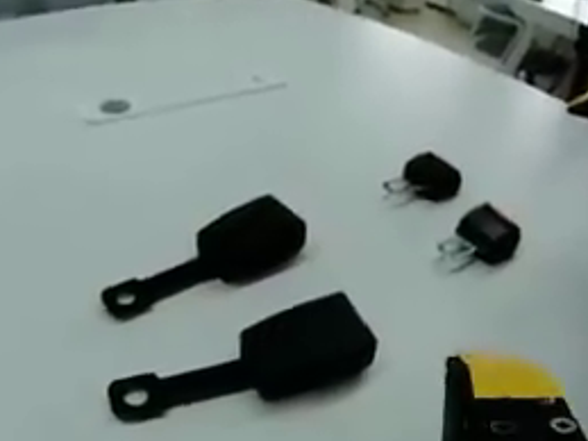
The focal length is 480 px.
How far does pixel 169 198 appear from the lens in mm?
415

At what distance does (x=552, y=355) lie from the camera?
1.033ft

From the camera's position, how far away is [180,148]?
48.7 cm

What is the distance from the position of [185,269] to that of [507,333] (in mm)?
247

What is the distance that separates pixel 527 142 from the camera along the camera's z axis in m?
0.597

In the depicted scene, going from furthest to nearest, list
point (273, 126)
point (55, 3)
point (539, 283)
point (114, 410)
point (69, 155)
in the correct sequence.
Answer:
1. point (55, 3)
2. point (273, 126)
3. point (69, 155)
4. point (539, 283)
5. point (114, 410)

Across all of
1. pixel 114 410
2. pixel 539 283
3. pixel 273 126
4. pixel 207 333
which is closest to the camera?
pixel 114 410

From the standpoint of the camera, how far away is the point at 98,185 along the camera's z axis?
0.414 meters

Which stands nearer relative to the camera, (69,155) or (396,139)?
(69,155)

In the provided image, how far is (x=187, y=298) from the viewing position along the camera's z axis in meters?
0.326

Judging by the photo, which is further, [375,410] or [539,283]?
[539,283]

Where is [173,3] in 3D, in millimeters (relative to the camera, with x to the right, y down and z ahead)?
(-272, -511, 1020)

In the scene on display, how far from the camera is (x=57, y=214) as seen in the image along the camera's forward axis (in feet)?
1.221

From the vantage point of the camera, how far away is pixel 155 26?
85.9 centimetres

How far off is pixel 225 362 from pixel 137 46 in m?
0.636

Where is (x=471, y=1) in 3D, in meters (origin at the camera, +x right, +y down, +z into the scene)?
(1.780, -1.915, 3.979)

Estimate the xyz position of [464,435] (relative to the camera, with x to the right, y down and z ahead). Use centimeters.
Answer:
(3.7, 4.5, 8.8)

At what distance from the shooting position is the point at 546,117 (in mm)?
682

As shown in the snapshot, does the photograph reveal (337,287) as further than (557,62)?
No

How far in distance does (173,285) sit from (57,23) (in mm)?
783

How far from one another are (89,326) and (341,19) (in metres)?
0.942

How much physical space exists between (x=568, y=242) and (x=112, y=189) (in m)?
0.447

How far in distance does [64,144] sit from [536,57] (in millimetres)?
2298
